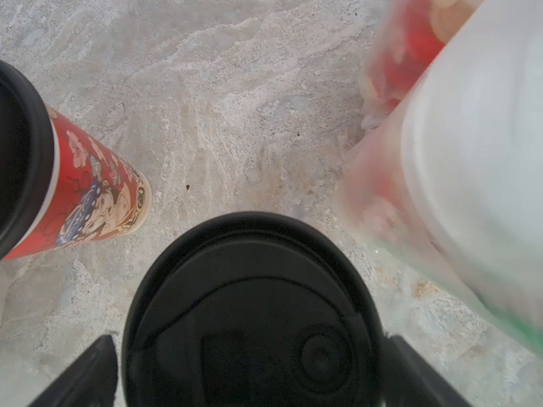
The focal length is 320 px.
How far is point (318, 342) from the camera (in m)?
0.097
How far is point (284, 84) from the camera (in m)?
0.303
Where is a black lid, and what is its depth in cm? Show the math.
Position in the image: (252, 340)
Edges: (124, 334), (380, 334)
Apparent size = 380 − 124 = 256 px
True size ≈ 8.1 cm
Depth = focal length × true size / apparent size = 320 × 8.1 / 256 = 10.1 cm
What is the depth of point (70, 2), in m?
0.326
